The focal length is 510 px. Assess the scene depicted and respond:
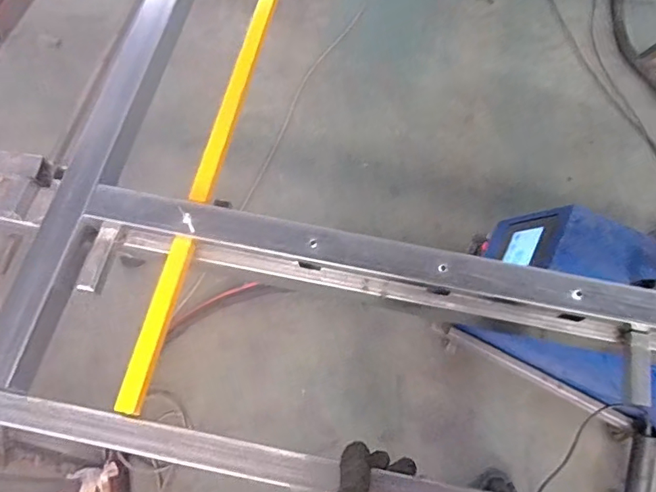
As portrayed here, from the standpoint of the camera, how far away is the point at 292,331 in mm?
1351

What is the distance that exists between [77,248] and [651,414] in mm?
1178

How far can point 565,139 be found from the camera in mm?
1581

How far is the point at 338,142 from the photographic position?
1.55 meters

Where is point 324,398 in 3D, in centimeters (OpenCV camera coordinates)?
(-0.9, 38.5, 129.7)

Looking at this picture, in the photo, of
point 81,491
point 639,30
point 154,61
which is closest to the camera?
point 154,61

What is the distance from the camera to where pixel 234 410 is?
4.214 ft

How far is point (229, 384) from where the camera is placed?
4.277 ft

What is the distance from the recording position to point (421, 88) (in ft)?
5.16

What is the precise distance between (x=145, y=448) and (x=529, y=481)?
1033mm

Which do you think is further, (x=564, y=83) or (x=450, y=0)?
(x=450, y=0)

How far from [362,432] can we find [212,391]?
0.39 meters

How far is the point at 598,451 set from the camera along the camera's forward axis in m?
1.23

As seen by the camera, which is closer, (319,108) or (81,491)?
(81,491)

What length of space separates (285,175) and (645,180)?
1069 mm

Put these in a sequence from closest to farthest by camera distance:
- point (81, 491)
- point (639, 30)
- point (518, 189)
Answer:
point (81, 491) → point (518, 189) → point (639, 30)

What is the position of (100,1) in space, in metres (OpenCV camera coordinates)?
(-0.784, -0.846, 1.756)

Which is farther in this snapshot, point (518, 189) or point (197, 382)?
point (518, 189)

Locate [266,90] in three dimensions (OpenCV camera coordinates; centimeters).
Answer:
(-18.5, -46.8, 151.4)

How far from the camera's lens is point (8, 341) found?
51.5cm

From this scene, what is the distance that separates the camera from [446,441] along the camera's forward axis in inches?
49.09

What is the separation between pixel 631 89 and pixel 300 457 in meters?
1.62

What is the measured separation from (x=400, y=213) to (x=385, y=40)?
0.64m
